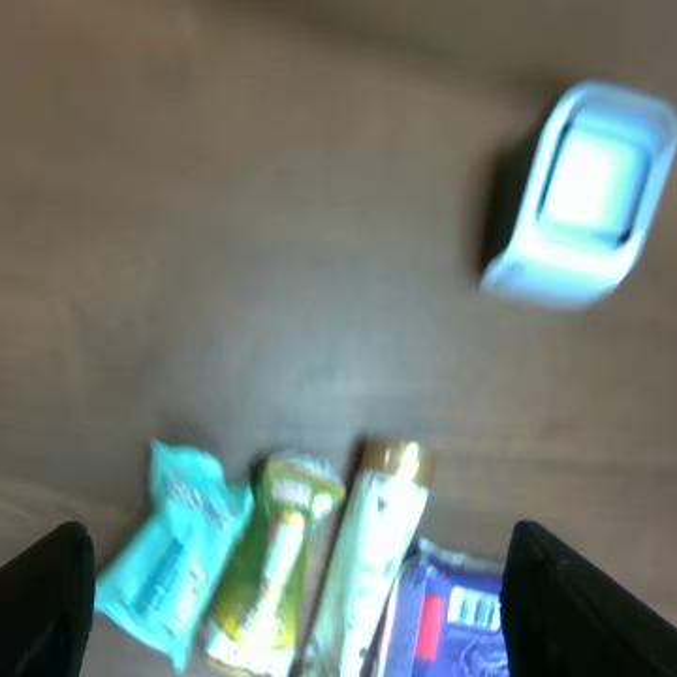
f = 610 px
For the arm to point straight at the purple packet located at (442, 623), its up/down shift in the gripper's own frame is 10 inches down.
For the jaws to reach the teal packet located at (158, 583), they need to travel 3 inches left, 9 inches down and 8 inches forward.
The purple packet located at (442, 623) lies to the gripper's right.
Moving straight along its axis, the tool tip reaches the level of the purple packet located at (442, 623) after 7 inches.
